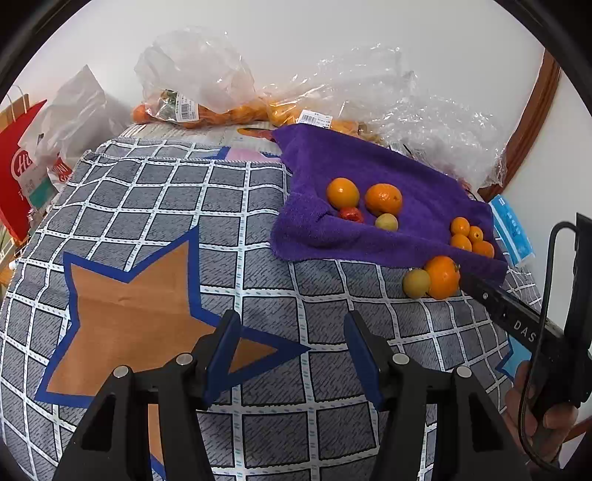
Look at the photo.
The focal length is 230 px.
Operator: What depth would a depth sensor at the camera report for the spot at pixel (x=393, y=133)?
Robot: 0.334 metres.
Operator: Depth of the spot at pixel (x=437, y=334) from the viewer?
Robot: 0.167 metres.
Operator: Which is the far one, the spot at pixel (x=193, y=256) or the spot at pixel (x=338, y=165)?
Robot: The spot at pixel (x=338, y=165).
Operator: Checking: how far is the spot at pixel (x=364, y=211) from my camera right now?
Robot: 0.238 metres.
